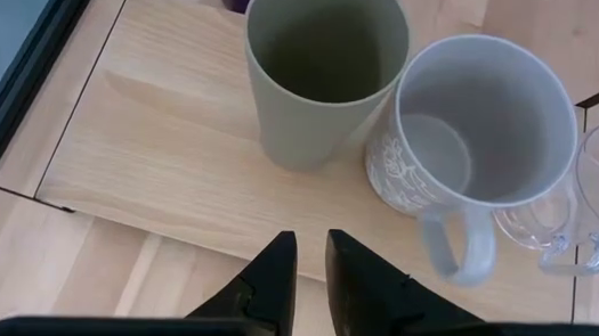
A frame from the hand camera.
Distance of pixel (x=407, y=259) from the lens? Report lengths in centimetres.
roughly 27.2 centimetres

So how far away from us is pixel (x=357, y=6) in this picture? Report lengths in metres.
roughly 0.178 metres

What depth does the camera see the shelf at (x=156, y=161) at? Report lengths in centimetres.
roughly 27.2 centimetres

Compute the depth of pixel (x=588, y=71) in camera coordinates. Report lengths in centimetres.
roughly 39.5 centimetres

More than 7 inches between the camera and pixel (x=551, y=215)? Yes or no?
yes

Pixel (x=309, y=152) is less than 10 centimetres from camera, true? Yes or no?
no

